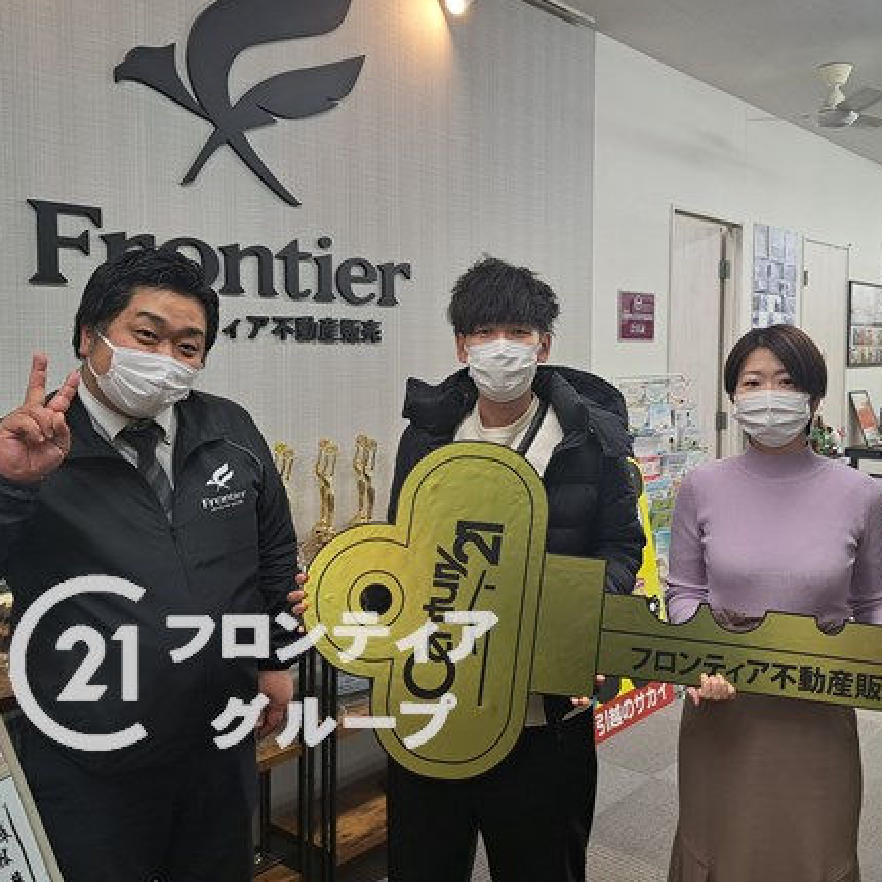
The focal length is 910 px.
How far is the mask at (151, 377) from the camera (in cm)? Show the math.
Opposite edges: (93, 369), (187, 395)
True span ≈ 14.3 cm
Span in pixels = √((187 − 93)² + (395 − 369)²) = 98 px
Distance from the camera = focal length × true span ÷ span in pixels = 910 × 14.3 ÷ 98 = 132.8 cm
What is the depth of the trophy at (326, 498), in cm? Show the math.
Opposite edges: (326, 438), (322, 545)
True span ≈ 33.5 cm
Span in pixels = √((326 − 322)² + (545 − 438)²) = 107 px
Distance from the camera = focal length × true span ÷ span in pixels = 910 × 33.5 ÷ 107 = 284.9 cm
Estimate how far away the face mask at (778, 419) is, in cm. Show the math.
Opposite edges: (735, 416), (812, 416)
True span ≈ 14.0 cm
Span in pixels = 812 − 735 = 77 px
Distance from the camera = focal length × true span ÷ span in pixels = 910 × 14.0 ÷ 77 = 165.5 cm
